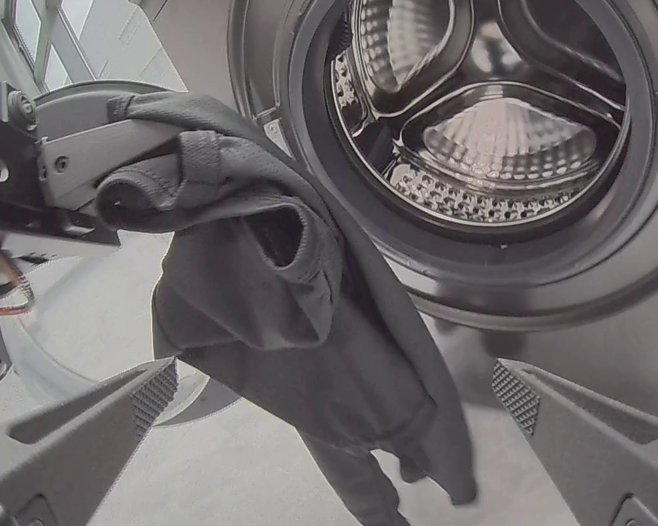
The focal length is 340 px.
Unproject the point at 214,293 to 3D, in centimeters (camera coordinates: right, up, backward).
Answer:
(-4.7, -1.3, -13.9)

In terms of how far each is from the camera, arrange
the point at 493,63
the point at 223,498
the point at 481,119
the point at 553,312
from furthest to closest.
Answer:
the point at 223,498
the point at 481,119
the point at 493,63
the point at 553,312

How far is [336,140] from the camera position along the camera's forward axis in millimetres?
373

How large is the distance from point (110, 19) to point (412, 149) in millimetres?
2036

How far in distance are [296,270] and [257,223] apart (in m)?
0.03

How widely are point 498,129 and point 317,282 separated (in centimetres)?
50.5

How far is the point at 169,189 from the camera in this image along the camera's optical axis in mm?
116

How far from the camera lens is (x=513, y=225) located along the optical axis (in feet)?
1.13

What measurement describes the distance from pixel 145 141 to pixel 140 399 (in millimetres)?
96

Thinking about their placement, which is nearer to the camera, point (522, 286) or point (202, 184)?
point (202, 184)

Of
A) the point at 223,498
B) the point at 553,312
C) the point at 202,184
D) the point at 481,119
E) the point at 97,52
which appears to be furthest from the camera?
the point at 97,52

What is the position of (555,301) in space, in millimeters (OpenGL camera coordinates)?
(222, -46, -302)

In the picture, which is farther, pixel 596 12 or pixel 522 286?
pixel 522 286

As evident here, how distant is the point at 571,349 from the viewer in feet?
1.07

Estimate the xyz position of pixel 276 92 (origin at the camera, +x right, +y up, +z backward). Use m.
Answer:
(-0.054, 0.172, -0.314)

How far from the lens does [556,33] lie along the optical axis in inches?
13.05

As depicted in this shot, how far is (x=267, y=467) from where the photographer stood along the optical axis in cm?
63.0

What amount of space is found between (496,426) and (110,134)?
604 millimetres

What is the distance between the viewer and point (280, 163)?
122 mm

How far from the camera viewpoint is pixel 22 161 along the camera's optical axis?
0.350 feet

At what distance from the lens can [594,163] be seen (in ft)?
1.39

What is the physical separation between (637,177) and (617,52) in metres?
0.09

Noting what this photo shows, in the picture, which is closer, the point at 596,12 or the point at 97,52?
the point at 596,12
